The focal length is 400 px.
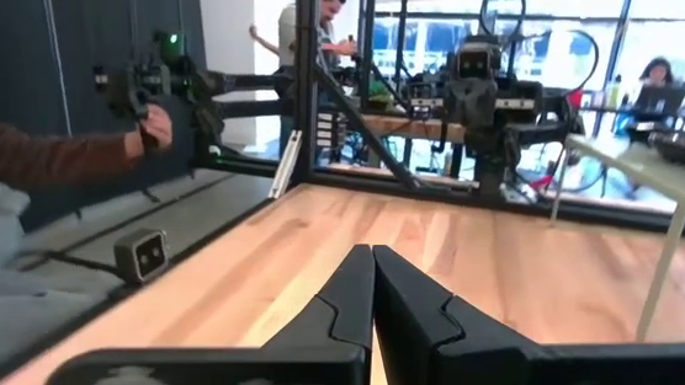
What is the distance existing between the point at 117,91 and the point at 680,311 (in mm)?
892

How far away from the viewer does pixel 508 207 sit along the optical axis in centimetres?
71.9

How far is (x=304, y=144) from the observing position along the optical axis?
80.3 cm

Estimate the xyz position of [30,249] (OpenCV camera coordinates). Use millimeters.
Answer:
(-1785, 324, 2254)

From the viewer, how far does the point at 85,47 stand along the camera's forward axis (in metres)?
2.472

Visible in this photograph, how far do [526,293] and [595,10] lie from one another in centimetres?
486.5

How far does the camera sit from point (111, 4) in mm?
2628

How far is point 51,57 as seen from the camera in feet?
7.437

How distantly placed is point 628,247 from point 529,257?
0.180 m

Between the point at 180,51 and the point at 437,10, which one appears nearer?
the point at 180,51

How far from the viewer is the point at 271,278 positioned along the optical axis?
464mm

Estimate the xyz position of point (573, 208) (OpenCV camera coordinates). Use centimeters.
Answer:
(40.5, 2.8, 69.8)

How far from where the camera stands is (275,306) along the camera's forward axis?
1.348 ft

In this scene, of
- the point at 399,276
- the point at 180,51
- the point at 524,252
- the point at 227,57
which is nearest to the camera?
the point at 399,276

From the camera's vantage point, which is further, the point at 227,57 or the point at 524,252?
the point at 227,57

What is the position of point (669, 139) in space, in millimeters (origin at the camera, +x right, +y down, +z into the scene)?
(373, -60, 452)

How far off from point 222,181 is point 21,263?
176.9 cm

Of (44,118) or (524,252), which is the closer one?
(524,252)

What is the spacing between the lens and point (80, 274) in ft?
6.645

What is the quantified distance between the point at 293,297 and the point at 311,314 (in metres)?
0.378

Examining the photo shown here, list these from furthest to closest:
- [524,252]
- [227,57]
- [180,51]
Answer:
[227,57]
[180,51]
[524,252]

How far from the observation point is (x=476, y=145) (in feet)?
2.301

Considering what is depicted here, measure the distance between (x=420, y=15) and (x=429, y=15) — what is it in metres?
0.092
